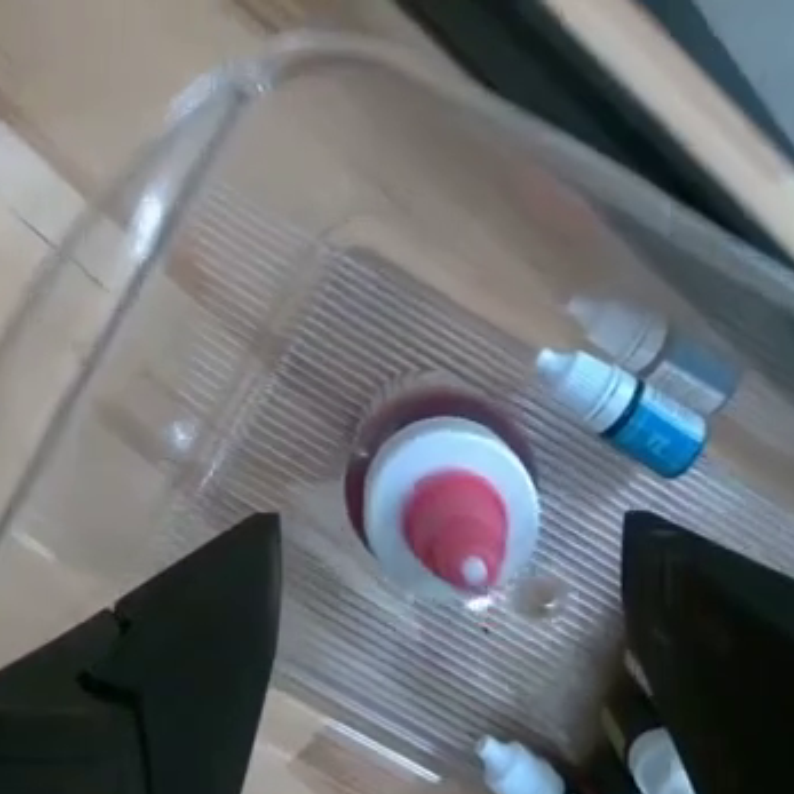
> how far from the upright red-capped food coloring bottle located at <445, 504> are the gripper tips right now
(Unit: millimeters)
7 millimeters
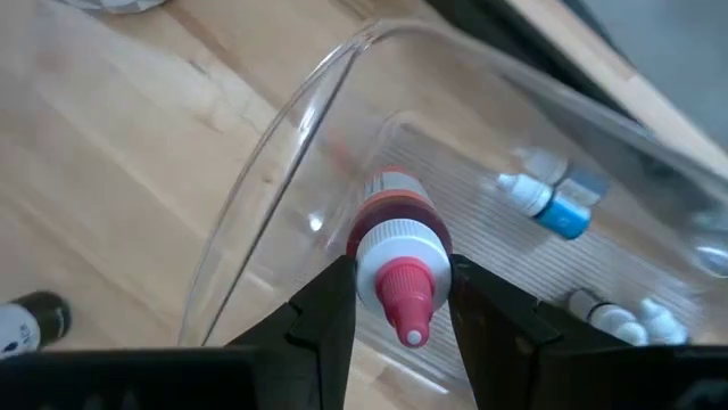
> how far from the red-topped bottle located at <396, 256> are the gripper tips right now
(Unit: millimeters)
14 millimeters
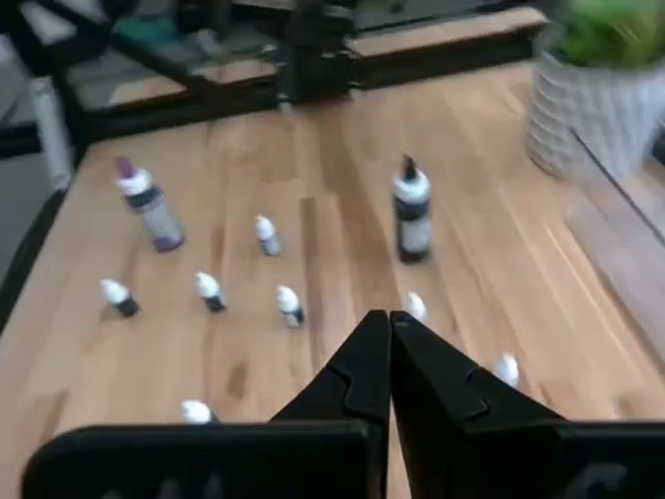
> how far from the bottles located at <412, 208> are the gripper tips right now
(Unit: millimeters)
293 millimeters
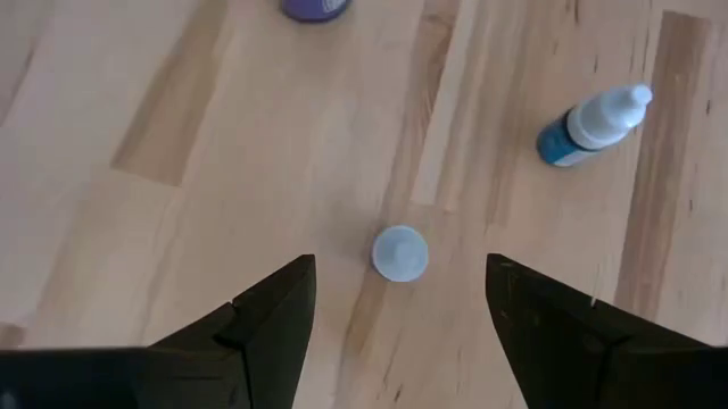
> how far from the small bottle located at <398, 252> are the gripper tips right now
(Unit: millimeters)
5 millimeters
